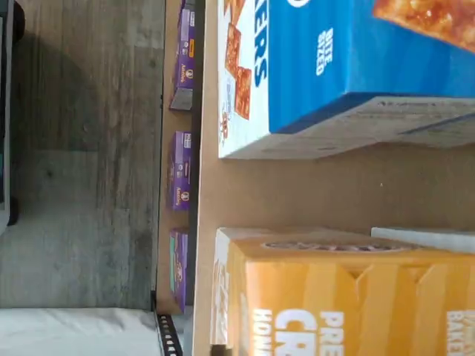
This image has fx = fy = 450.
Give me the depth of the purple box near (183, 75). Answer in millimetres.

783 mm

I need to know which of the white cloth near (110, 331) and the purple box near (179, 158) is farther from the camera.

The white cloth

